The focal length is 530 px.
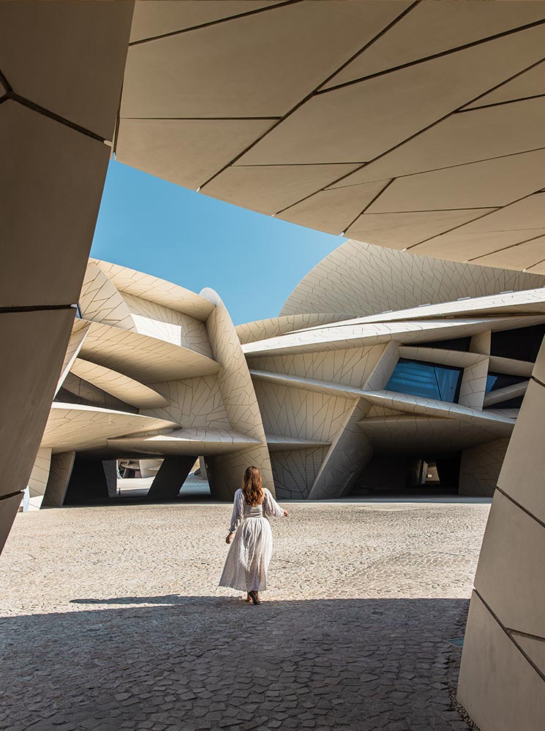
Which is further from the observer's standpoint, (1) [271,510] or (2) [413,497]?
(2) [413,497]

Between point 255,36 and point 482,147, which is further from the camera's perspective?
point 482,147

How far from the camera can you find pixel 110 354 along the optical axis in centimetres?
1922

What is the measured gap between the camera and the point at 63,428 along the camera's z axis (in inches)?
637

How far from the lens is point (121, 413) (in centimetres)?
1706

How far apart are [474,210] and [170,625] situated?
423 cm

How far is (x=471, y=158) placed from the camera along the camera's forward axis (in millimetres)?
2324

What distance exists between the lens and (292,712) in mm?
3145

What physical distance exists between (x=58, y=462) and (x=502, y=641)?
19.8 metres

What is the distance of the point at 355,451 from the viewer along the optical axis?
2295 centimetres

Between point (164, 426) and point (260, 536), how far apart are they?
1441cm

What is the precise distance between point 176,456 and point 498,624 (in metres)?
24.3

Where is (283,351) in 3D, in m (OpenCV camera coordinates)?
(0.48, -0.62, 22.89)

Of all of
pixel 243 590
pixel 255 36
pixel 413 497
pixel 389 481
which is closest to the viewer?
pixel 255 36

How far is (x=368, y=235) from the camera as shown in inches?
124

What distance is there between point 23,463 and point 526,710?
266cm

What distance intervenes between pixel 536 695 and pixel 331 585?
3588 millimetres

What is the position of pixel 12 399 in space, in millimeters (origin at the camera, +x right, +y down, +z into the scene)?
(-745, 98, 1509)

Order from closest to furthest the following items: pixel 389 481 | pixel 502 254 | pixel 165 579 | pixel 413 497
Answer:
1. pixel 502 254
2. pixel 165 579
3. pixel 413 497
4. pixel 389 481

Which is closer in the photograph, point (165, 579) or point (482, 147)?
point (482, 147)

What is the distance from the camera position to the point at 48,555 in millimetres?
8305

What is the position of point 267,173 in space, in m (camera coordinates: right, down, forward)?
(-0.02, -0.87, 2.38)

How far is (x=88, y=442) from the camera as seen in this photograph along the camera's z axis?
18766 millimetres
